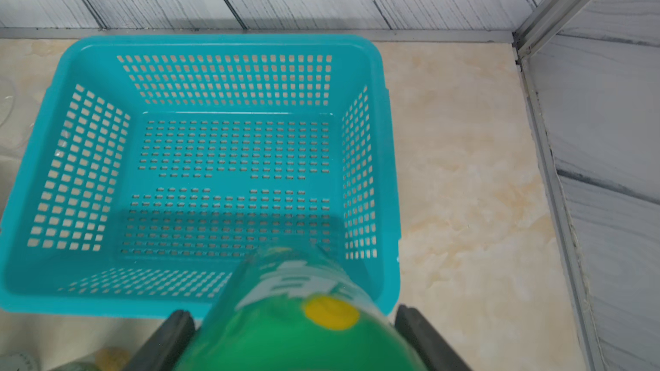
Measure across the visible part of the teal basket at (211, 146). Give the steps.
True size: about 35.5 cm
Edges: (16, 177), (395, 175)
Size in the image = sqrt((395 - 16)^2 + (177 - 175)^2) = 379 px
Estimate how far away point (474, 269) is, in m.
0.330
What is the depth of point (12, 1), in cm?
44.3
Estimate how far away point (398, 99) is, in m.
0.404
